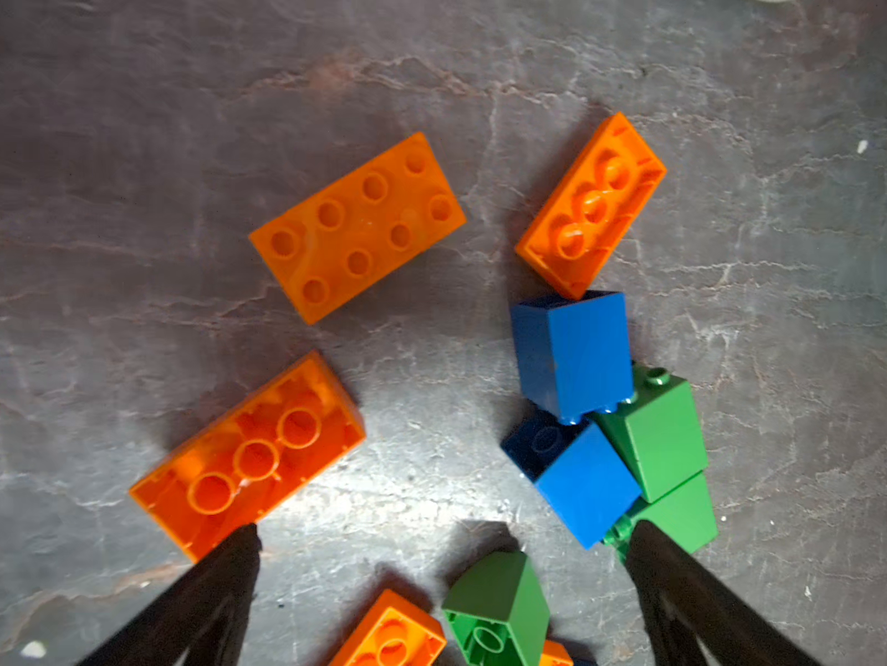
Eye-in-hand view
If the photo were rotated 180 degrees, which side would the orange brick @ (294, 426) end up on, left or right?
Right.
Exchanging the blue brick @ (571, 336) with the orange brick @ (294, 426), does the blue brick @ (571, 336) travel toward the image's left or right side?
Left.
